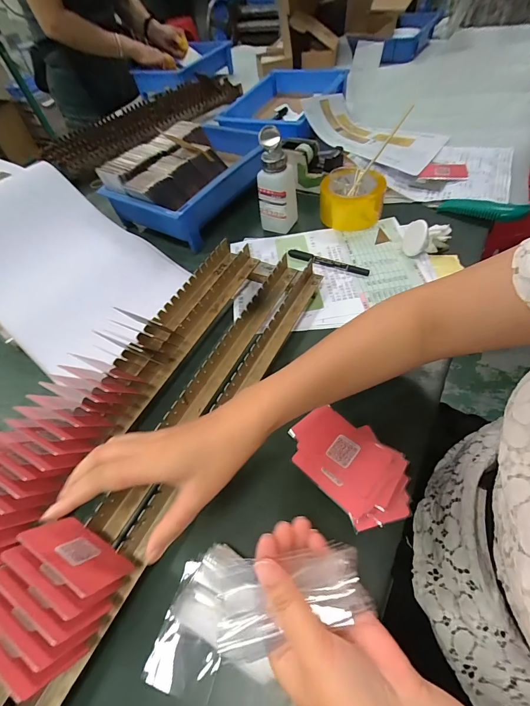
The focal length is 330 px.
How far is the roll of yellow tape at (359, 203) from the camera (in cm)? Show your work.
Edges: (319, 192), (385, 192)
Actual span ~ 11.6 cm
Span in the image = 385 - 319 = 66 px
Depth = focal length * actual span / span in the image = 330 * 11.6 / 66 = 58.0 cm
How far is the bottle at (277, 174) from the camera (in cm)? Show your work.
Edges: (272, 126), (280, 234)
Actual span ~ 18.1 cm
Span in the image = sqrt((280 - 272)**2 + (234 - 126)**2) = 108 px
Depth = focal length * actual span / span in the image = 330 * 18.1 / 108 = 55.3 cm
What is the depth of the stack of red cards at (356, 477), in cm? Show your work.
Edges: (307, 414), (404, 518)
Actual span ~ 14.9 cm
Span in the image = sqrt((404 - 307)**2 + (518 - 414)**2) = 142 px
Depth = focal length * actual span / span in the image = 330 * 14.9 / 142 = 34.6 cm
